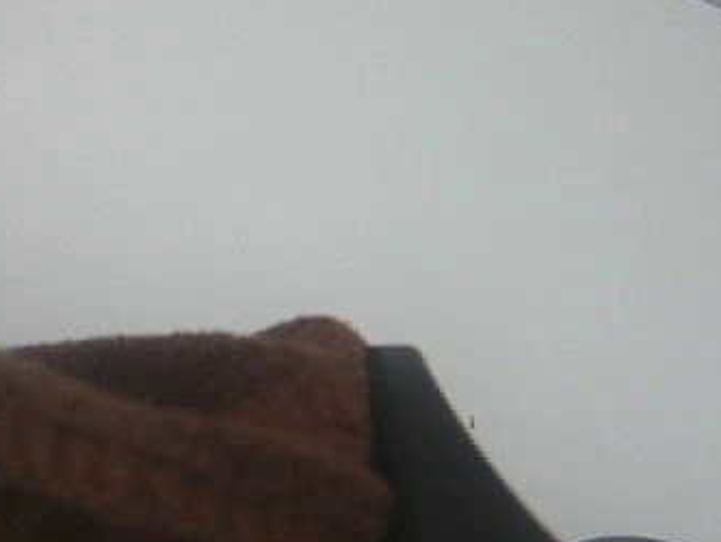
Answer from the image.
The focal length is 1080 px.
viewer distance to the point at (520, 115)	58.5 cm.
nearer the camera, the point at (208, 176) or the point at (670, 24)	The point at (208, 176).
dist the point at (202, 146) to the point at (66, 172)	6.5 cm.
